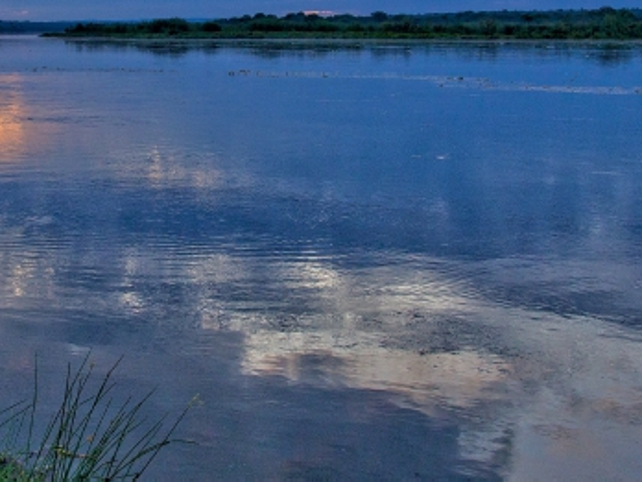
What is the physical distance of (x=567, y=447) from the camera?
5.64 m

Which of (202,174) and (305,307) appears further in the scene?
(202,174)

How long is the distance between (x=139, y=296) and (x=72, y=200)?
4264mm

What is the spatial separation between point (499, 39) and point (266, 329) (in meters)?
67.8

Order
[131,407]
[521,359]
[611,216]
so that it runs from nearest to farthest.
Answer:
[131,407] < [521,359] < [611,216]

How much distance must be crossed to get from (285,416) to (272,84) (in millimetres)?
28018

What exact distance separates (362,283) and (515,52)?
48.8 m

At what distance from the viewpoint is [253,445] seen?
5.38m

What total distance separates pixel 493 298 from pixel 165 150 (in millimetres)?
9047

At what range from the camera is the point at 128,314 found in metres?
7.44

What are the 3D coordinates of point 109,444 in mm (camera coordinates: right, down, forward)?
(-1047, 1006, 5254)

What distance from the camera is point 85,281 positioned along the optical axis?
833cm

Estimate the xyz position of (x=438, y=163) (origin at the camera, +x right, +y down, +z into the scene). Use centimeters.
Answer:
(164, -112, 1545)

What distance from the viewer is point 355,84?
108 ft

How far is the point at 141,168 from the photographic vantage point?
1438 centimetres

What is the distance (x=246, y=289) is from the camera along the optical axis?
27.2ft

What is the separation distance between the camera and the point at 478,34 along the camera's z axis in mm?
77868

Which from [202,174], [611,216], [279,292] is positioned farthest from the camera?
[202,174]

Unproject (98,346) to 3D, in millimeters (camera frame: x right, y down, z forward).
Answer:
(-1415, 676, 6710)

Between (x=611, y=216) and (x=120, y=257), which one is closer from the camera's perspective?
(x=120, y=257)

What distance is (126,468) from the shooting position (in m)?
5.00

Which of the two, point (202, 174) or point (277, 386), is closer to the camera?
point (277, 386)

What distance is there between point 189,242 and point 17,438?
4781 millimetres
